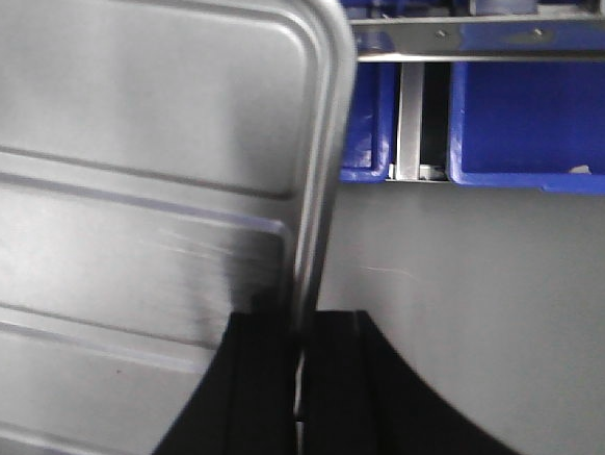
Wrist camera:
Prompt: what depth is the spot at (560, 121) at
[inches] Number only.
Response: 30.9

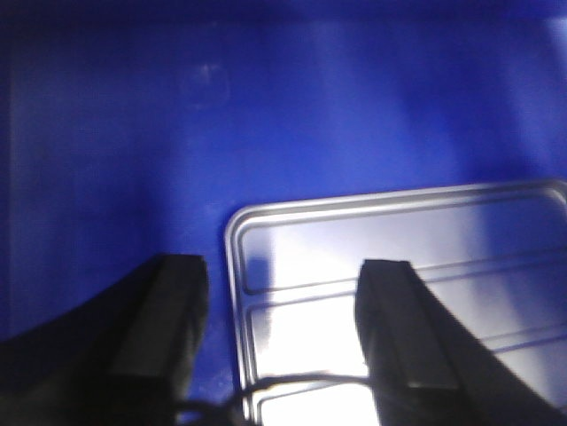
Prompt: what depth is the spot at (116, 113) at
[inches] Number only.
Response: 10.6

